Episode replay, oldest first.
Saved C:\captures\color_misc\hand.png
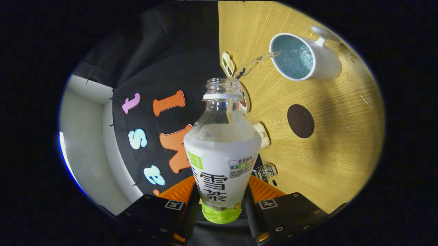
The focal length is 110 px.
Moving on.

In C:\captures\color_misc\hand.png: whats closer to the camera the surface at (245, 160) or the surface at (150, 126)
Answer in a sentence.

Of the surface at (245, 160) and the surface at (150, 126), the shallower in depth is the surface at (245, 160).

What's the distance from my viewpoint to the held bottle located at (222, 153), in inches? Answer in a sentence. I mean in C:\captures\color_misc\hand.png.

The camera sees the held bottle located at (222, 153) at a depth of 2.7 inches.

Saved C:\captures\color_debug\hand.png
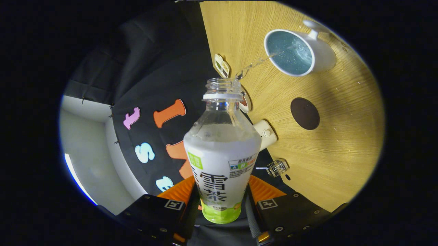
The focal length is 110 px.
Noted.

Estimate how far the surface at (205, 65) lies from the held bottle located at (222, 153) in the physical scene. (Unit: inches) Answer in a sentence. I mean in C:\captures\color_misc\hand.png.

The held bottle located at (222, 153) and the surface at (205, 65) are 40.7 inches apart.

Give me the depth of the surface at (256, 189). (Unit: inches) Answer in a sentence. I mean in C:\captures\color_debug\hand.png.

Along the camera's viewing axis, the surface at (256, 189) is 3.8 inches out.

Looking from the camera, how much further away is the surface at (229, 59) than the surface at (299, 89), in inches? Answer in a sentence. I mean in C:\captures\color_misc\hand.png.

Compared with the surface at (299, 89), the surface at (229, 59) is farther from the lens by 12.8 inches.

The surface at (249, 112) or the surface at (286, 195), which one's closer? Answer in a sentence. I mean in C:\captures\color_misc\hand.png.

Comparing how far the surface at (286, 195) and the surface at (249, 112) are from the camera, the nearer is the surface at (286, 195).

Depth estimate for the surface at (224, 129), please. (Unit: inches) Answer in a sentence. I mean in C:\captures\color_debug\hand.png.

The photo places the surface at (224, 129) at a depth of 3.0 inches.

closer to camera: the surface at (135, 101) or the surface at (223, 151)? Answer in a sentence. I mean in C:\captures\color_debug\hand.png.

The nearer to the camera, of the surface at (135, 101) and the surface at (223, 151), is the surface at (223, 151).

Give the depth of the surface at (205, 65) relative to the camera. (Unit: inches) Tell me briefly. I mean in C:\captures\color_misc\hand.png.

The scene depth at the surface at (205, 65) is 33.6 inches.

